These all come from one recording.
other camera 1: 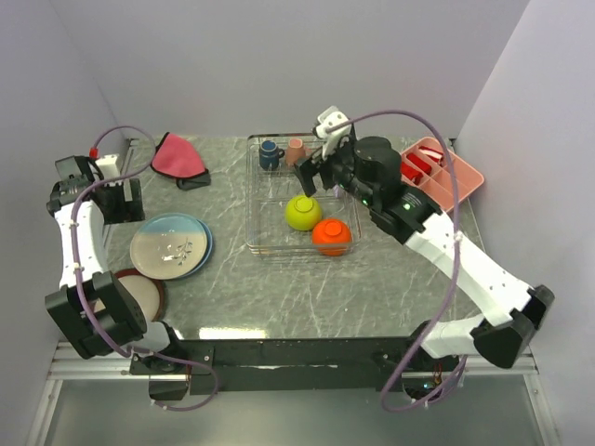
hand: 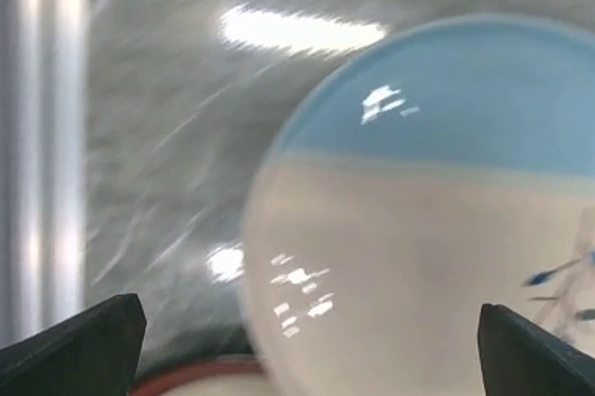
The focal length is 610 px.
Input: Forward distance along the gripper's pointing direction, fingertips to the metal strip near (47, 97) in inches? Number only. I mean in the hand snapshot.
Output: 6.3
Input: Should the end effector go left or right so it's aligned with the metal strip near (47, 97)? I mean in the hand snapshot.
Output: left
